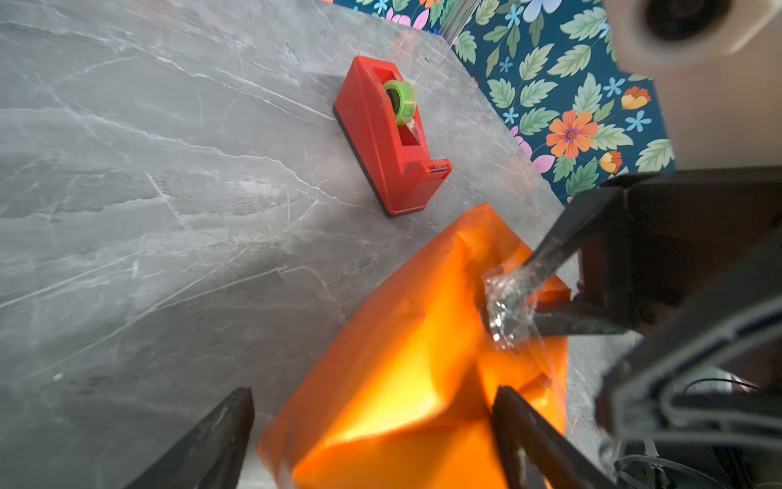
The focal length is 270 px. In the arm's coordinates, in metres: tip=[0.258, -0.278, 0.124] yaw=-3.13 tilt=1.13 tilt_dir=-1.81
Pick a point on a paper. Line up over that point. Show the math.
Paper: pixel (401, 360)
Spot straight below the gripper: (378, 399)
Gap right in the picture ≈ -0.001 m
Gap up in the picture ≈ 0.008 m
Picture right, in the arm's axes = (cos(yaw), sin(yaw)) = (cos(-3.13), sin(-3.13)) = (-1.000, -0.012)
Picture up, in the arm's axes = (-sin(yaw), cos(yaw)) = (0.012, -1.000)
Move = gap right * picture right + gap up * picture up = -0.001 * (-1.000, -0.012) + 0.008 * (0.012, -1.000) = (0.001, -0.008) m
New position = tip + move = (0.258, -0.278) + (0.001, -0.008) = (0.259, -0.286) m
Distance to move = sqrt(0.001^2 + (-0.008)^2) = 0.008 m
Lined up before the move (within 0.02 m)? 0.008 < 0.02, so yes
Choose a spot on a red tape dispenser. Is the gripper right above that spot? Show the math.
Red tape dispenser: pixel (393, 136)
Spot straight below the gripper: (378, 399)
Gap right in the picture ≈ 0.043 m
Gap up in the picture ≈ 0.227 m
Picture right, in the arm's axes = (cos(yaw), sin(yaw)) = (cos(-3.13), sin(-3.13)) = (-1.000, -0.012)
Picture up, in the arm's axes = (-sin(yaw), cos(yaw)) = (0.012, -1.000)
Move = gap right * picture right + gap up * picture up = 0.043 * (-1.000, -0.012) + 0.227 * (0.012, -1.000) = (-0.040, -0.228) m
New position = tip + move = (0.258, -0.278) + (-0.040, -0.228) = (0.218, -0.506) m
Distance to move = sqrt((-0.040)^2 + (-0.228)^2) = 0.231 m
Lined up (within 0.02 m)? 0.231 >= 0.02, so no
